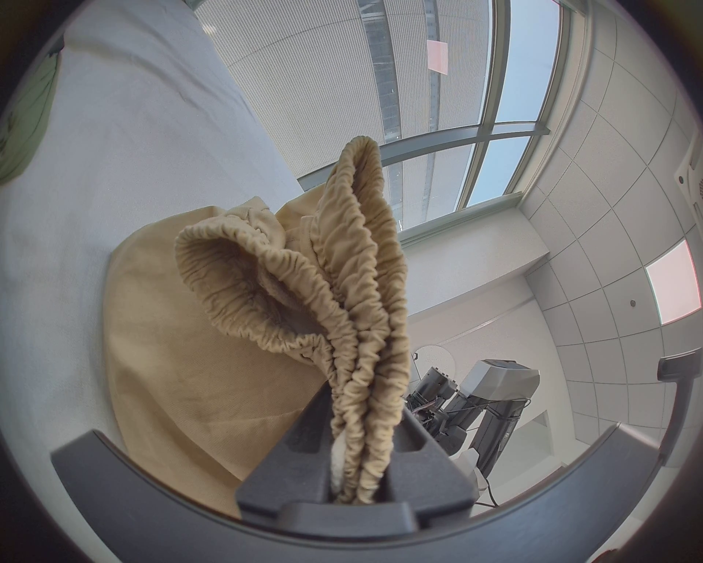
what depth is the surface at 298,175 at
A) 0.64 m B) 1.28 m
B
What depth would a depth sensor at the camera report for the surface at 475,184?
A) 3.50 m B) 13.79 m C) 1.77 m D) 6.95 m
C
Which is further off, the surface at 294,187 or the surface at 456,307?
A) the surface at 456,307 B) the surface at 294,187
A
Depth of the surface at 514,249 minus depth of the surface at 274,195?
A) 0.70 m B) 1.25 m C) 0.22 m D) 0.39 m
B
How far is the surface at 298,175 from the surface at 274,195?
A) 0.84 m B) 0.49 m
A
